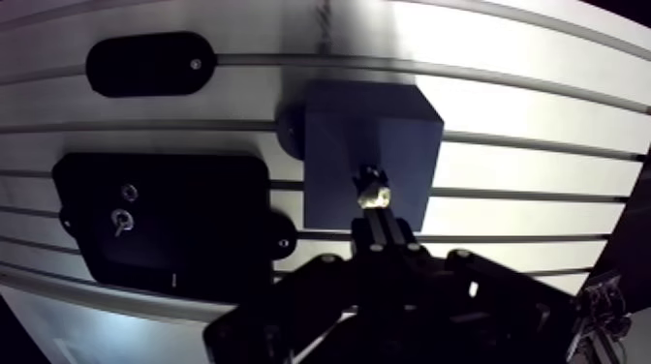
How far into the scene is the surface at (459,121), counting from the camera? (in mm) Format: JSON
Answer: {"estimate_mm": 258}
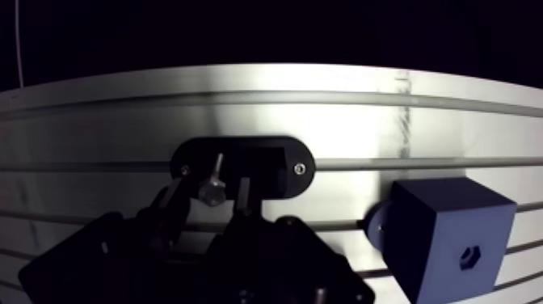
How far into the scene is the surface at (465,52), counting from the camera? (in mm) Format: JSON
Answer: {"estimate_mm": 210}
